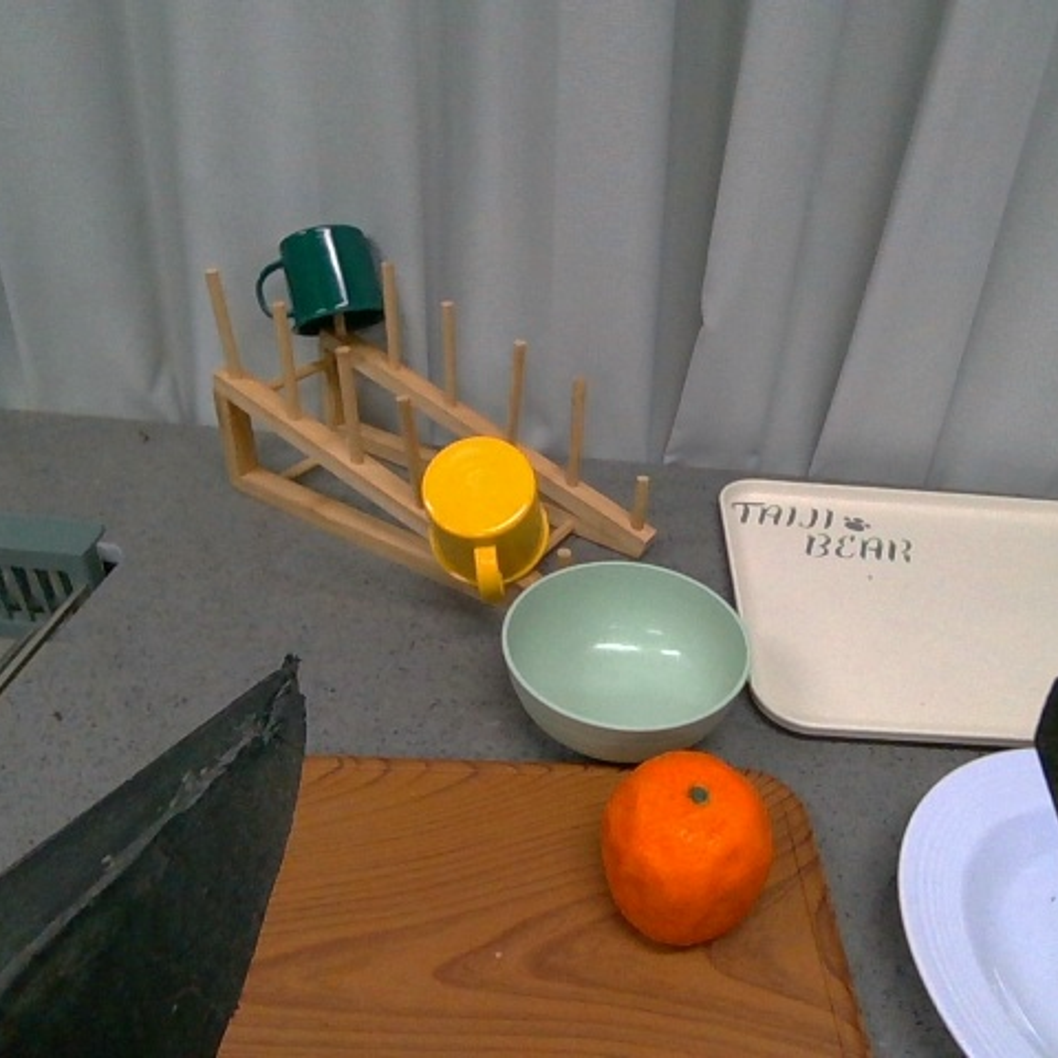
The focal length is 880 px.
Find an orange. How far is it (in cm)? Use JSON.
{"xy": [686, 845], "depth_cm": 35.1}
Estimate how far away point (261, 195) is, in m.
0.679
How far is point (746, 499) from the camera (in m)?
0.721
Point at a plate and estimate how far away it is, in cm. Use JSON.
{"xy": [979, 907], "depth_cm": 39.8}
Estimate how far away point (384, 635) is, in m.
0.560
